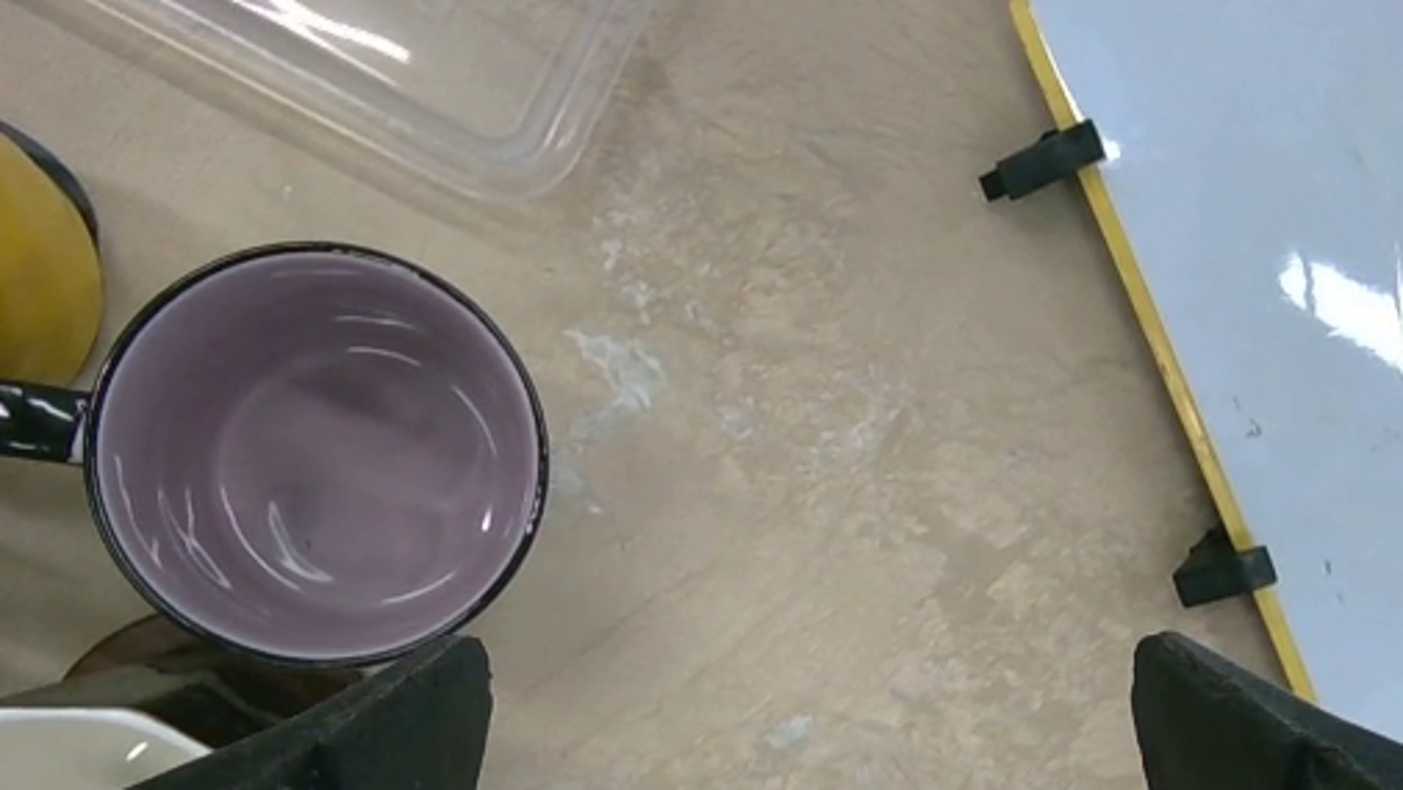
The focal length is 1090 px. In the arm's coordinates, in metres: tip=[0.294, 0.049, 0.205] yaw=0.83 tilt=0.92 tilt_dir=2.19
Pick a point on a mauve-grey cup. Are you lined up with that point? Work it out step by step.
Mauve-grey cup: pixel (314, 453)
Where the gripper would land if lowered straight down: (646, 591)
Gap right in the image: about -0.092 m
Gap up in the image: about 0.040 m
Image right, in the arm's axes = (cos(yaw), sin(yaw)) = (cos(0.83), sin(0.83)) = (0.675, 0.738)
Image up, in the arm's axes = (-sin(yaw), cos(yaw)) = (-0.738, 0.675)
Move = gap right * image right + gap up * image up = -0.092 * (0.675, 0.738) + 0.040 * (-0.738, 0.675) = (-0.092, -0.041) m
Goal = tip + move = (0.294, 0.049) + (-0.092, -0.041) = (0.202, 0.008) m
Distance to move = sqrt((-0.092)^2 + (-0.041)^2) = 0.101 m
Lined up (within 0.02 m)? 0.101 >= 0.02, so no
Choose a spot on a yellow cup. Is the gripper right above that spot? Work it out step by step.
Yellow cup: pixel (6, 275)
Where the gripper would land if lowered straight down: (646, 591)
Gap right in the image: about -0.143 m
Gap up in the image: about 0.071 m
Image right, in the arm's axes = (cos(yaw), sin(yaw)) = (cos(0.83), sin(0.83)) = (0.675, 0.738)
Image up, in the arm's axes = (-sin(yaw), cos(yaw)) = (-0.738, 0.675)
Move = gap right * image right + gap up * image up = -0.143 * (0.675, 0.738) + 0.071 * (-0.738, 0.675) = (-0.149, -0.058) m
Goal = tip + move = (0.294, 0.049) + (-0.149, -0.058) = (0.145, -0.009) m
Distance to move = sqrt((-0.149)^2 + (-0.058)^2) = 0.160 m
Lined up (within 0.02 m)? 0.160 >= 0.02, so no
